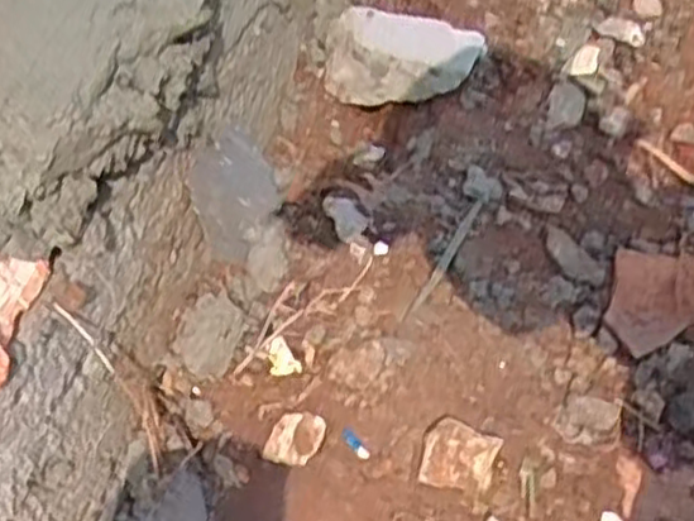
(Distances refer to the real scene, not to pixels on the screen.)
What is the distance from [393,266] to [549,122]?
19.3cm

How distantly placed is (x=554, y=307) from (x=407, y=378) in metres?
0.128

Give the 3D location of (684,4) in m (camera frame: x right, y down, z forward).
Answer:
(0.282, -0.214, 0.757)

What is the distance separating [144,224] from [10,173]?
0.391 ft

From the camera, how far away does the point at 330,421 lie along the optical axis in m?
0.590

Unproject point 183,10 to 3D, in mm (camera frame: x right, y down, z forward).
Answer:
(-100, -154, 552)

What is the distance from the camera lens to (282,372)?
61.9cm

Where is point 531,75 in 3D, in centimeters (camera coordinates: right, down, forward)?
(15.5, -15.5, 75.8)

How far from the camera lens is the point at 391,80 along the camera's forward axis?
2.475 feet

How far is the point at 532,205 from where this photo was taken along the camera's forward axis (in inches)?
27.36

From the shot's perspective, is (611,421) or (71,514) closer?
(71,514)

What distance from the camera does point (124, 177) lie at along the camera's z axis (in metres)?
0.553

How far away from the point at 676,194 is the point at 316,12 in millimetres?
353

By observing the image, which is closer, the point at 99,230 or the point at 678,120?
the point at 99,230

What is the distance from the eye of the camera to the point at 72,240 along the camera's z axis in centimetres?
51.0

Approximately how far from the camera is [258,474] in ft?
1.926

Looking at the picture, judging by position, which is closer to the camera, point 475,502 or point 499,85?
point 475,502

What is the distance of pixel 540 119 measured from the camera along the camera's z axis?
730 mm

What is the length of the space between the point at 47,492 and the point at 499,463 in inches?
11.07

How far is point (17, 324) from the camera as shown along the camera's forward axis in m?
0.482

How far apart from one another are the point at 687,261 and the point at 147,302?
390 mm

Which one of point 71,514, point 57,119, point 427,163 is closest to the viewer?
point 57,119

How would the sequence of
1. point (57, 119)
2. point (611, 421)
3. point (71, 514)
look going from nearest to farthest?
point (57, 119) → point (71, 514) → point (611, 421)
